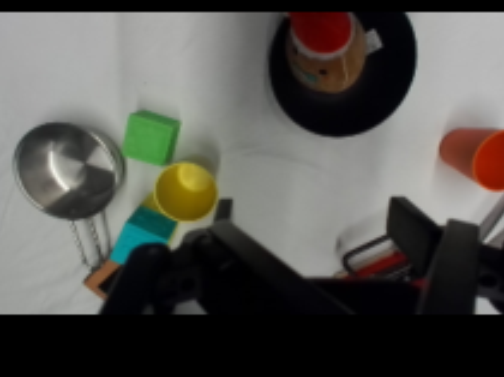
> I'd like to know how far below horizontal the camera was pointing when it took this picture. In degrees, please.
About 72 deg.
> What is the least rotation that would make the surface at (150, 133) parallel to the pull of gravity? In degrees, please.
About 89 deg.
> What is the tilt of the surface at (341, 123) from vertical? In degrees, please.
About 35 deg.
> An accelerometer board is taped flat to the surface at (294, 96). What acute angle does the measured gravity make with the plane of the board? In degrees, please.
About 60 deg.
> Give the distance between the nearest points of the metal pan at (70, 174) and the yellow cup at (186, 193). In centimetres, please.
About 5.6 centimetres.
